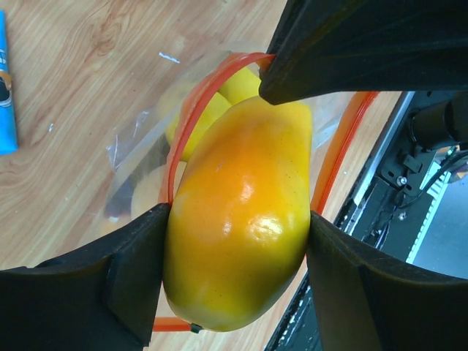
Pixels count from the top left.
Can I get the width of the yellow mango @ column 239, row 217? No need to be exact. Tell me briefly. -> Side to side, the width of the yellow mango @ column 239, row 217 is about 6 cm.
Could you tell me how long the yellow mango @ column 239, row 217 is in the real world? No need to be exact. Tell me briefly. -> Measured along its longest side, the yellow mango @ column 239, row 217 is about 11 cm.
